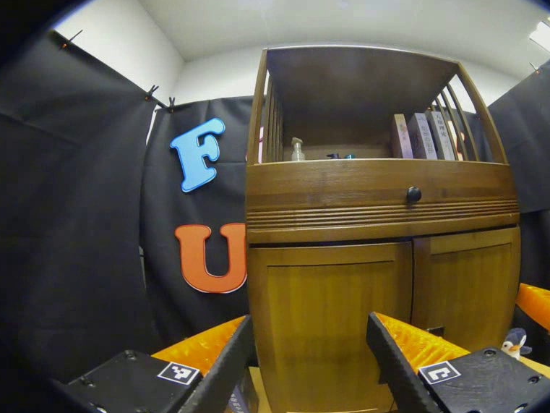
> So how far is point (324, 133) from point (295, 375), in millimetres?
813 millimetres or so.
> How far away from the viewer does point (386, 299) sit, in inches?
It's about 12.5 inches away.
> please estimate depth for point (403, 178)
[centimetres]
Roughly 33.9 centimetres from the viewpoint.
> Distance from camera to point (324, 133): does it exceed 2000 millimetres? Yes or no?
no
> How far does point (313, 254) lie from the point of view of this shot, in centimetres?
Its depth is about 34.0 centimetres.
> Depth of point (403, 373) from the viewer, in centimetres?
6.0 centimetres.
